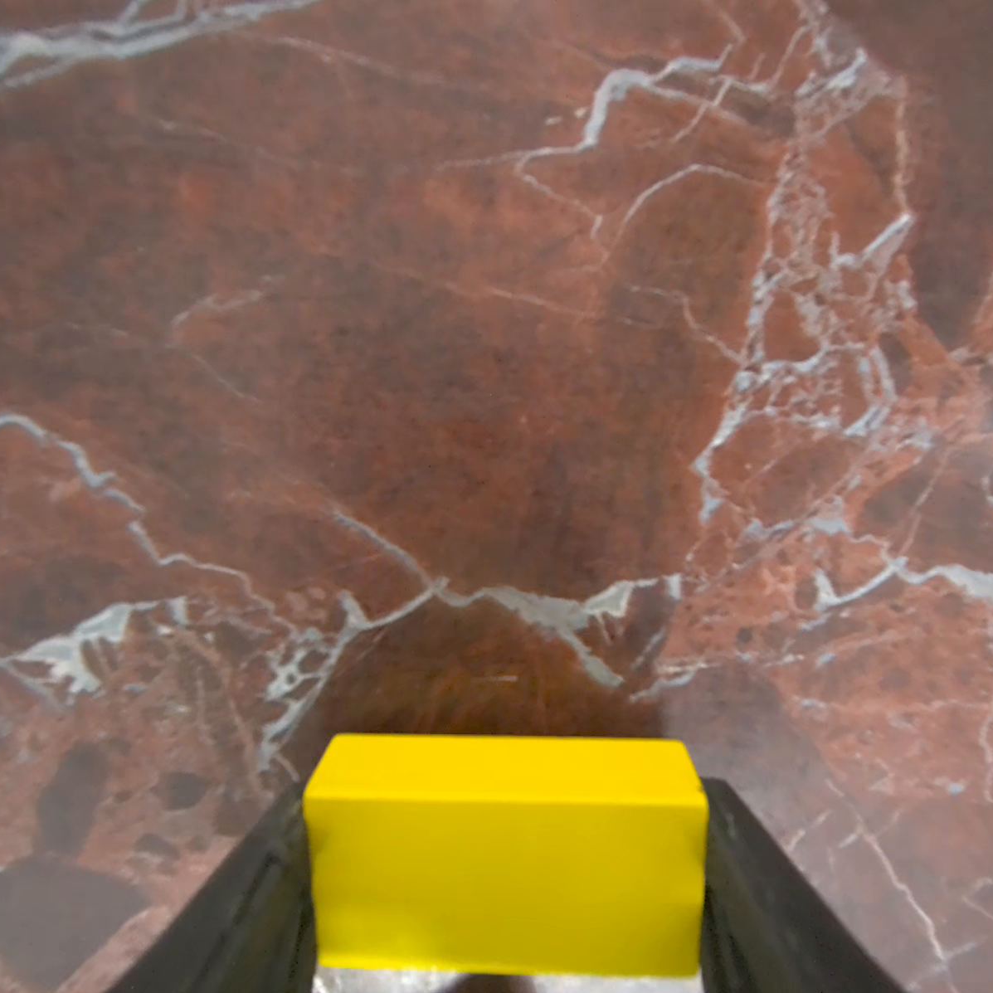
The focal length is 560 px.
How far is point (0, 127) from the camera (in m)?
0.092
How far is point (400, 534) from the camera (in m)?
0.101
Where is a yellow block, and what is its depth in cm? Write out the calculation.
Location: (507, 855)
Opposite edges: (310, 852), (703, 858)
Apparent size = sqrt((703 - 310)**2 + (858 - 852)**2) = 393 px
True size ~ 5.9 cm
Depth = focal length * true size / apparent size = 560 * 5.9 / 393 = 8.4 cm
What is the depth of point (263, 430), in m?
0.098
